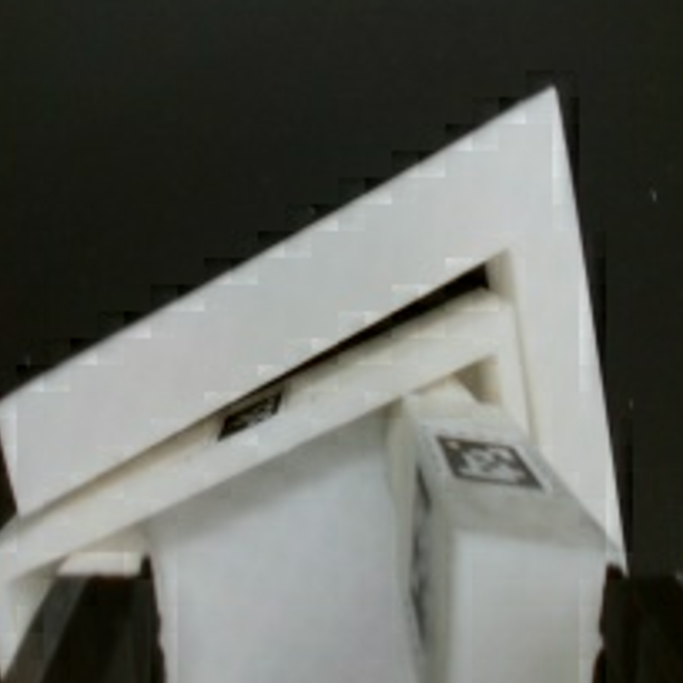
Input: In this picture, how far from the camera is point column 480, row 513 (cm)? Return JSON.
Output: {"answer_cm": 10.2}
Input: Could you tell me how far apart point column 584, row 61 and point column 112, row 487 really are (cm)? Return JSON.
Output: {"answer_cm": 17.0}
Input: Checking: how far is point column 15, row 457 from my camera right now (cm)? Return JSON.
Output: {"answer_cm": 15.5}
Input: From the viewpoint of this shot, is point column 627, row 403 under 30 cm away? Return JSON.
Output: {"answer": true}
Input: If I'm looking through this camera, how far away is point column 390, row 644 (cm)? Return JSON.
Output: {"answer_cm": 18.9}
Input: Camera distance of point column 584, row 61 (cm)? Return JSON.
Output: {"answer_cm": 17.8}
